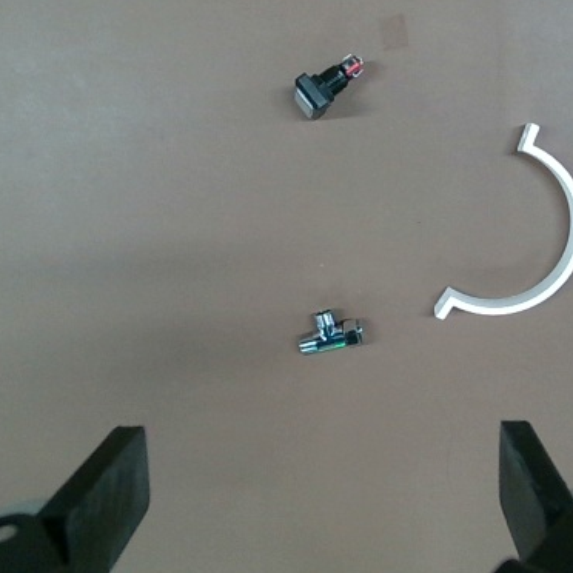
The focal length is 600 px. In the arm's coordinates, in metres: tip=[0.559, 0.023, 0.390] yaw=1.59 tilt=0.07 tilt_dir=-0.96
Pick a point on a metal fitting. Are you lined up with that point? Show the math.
Metal fitting: pixel (330, 336)
Going straight down, the gripper lands at: (376, 225)
Error right in the image: about -0.044 m
Error up in the image: about -0.102 m
Image right, in the arm's axes = (cos(yaw), sin(yaw)) = (cos(1.59), sin(1.59)) = (-0.019, 1.000)
Image up, in the arm's axes = (-sin(yaw), cos(yaw)) = (-1.000, -0.019)
Move = error right * image right + error up * image up = -0.044 * (-0.019, 1.000) + (-0.102) * (-1.000, -0.019) = (0.103, -0.042) m
Target = tip + move = (0.559, 0.023) + (0.103, -0.042) = (0.662, -0.019) m
Length of the move = sqrt(0.103^2 + (-0.042)^2) = 0.111 m
Lined up (within 0.02 m)? 0.111 >= 0.02, so no
